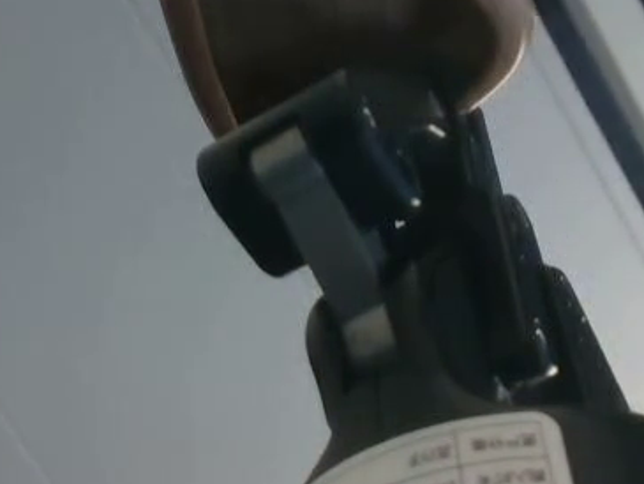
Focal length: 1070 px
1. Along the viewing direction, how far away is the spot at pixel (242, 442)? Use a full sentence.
The spot at pixel (242, 442) is at a depth of 1.38 m.
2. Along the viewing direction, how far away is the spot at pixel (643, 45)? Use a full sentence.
The spot at pixel (643, 45) is at a depth of 1.89 m.
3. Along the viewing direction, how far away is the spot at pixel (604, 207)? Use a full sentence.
The spot at pixel (604, 207) is at a depth of 1.39 m.
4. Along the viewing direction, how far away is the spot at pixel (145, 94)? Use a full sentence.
The spot at pixel (145, 94) is at a depth of 1.26 m.
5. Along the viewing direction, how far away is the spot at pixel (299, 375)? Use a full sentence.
The spot at pixel (299, 375) is at a depth of 1.37 m.
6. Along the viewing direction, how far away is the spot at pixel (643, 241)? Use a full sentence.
The spot at pixel (643, 241) is at a depth of 1.41 m.
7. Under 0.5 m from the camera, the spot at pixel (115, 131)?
No
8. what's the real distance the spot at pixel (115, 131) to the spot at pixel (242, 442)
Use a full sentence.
Measured point to point, the spot at pixel (115, 131) and the spot at pixel (242, 442) are 0.43 m apart.
